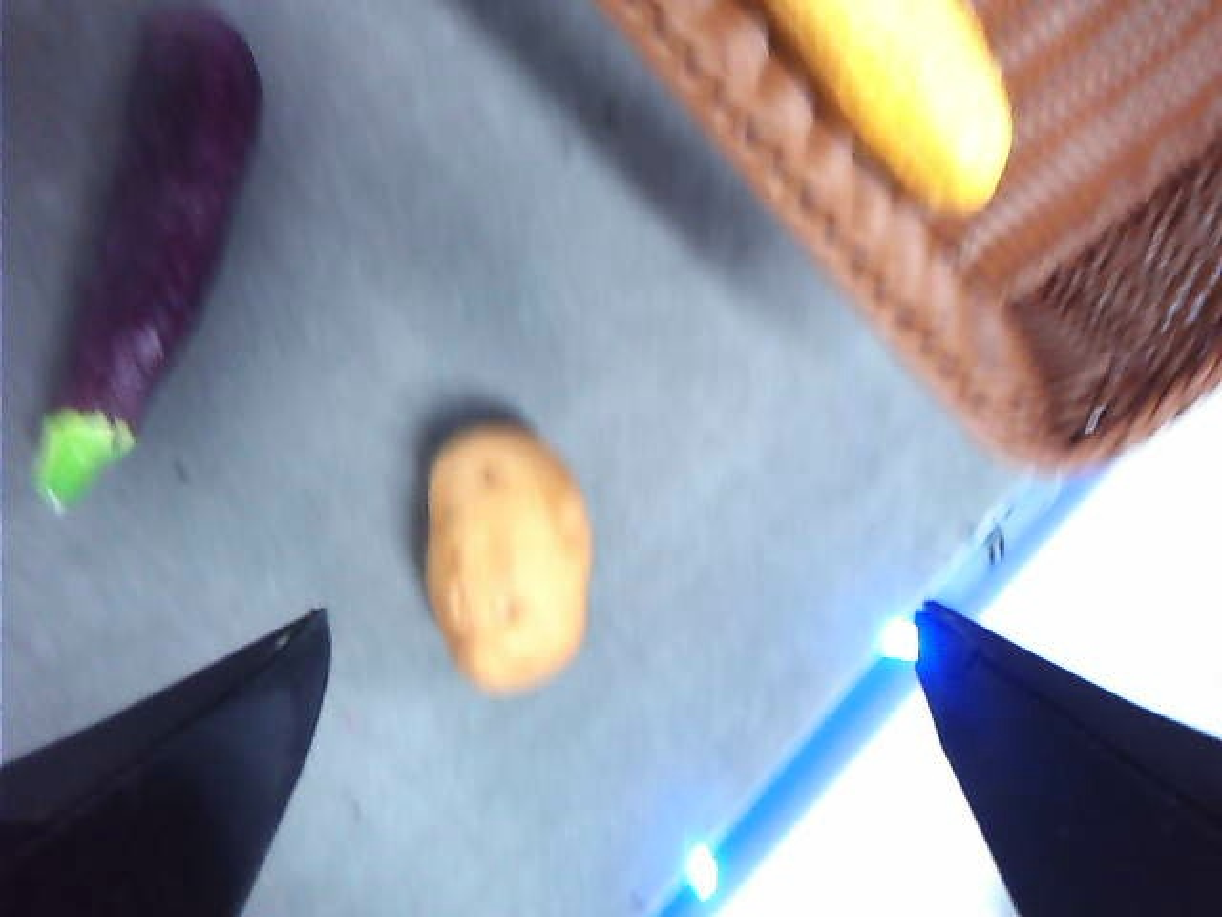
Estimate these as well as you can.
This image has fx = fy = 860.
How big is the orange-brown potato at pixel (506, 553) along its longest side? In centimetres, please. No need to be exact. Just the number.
9
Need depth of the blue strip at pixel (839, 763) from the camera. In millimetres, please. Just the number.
383
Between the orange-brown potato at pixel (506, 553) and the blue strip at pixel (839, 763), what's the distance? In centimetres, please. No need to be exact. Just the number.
19
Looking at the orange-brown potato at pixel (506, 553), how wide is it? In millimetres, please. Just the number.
58
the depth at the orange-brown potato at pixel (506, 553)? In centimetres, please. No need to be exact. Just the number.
29
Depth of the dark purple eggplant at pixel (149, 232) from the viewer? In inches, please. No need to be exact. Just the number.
11
